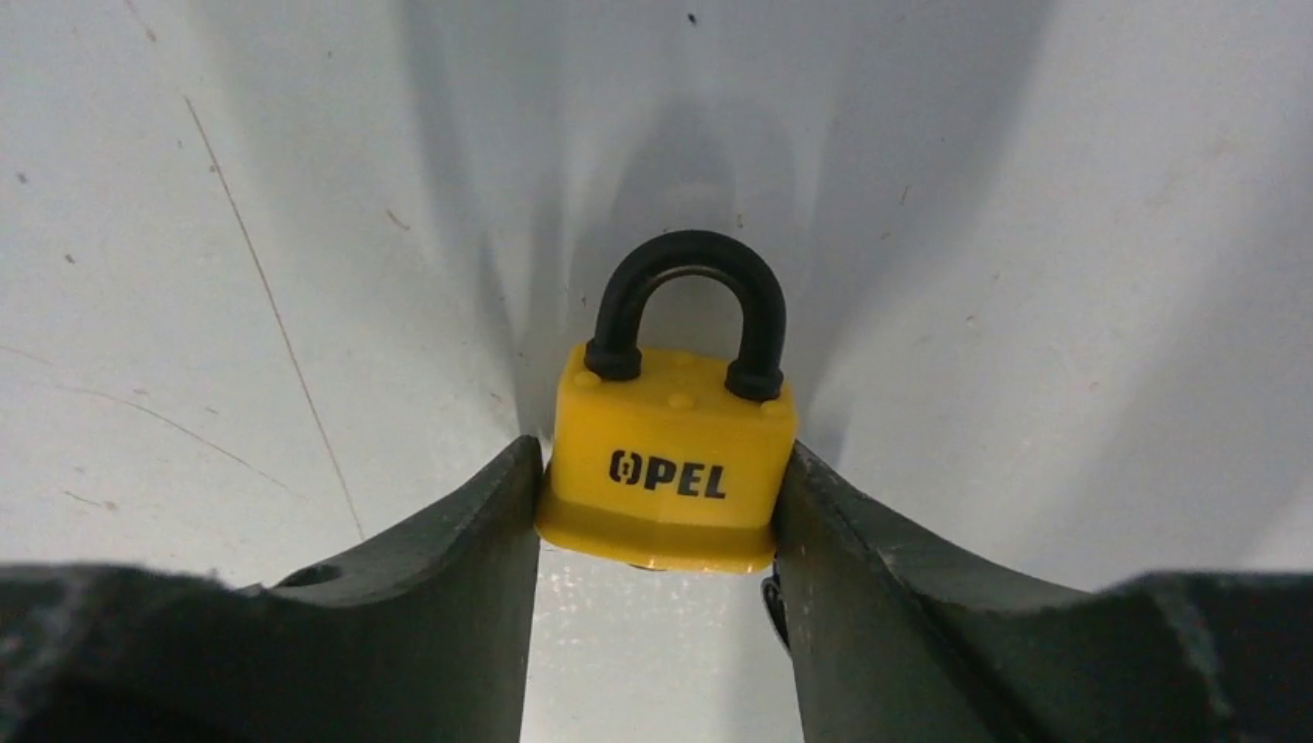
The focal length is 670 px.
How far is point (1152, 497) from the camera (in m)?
0.174
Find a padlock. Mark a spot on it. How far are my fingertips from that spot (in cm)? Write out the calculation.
Where the fingertips would meet: at (659, 451), depth: about 14.9 cm
Padlock: at (677, 418), depth: about 11.8 cm
Forward = object depth - fingertip depth = 11.8 - 14.9 = -3.1 cm
Right of the fingertips: about 0.3 cm
Down from the fingertips: about -0.9 cm
Total distance = sqrt(forward^2 + right^2 + down^2) = sqrt((-3.1)^2 + 0.3^2 + (-0.9)^2) = 3.2 cm
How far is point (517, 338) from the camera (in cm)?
13.6
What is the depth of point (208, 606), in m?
0.042
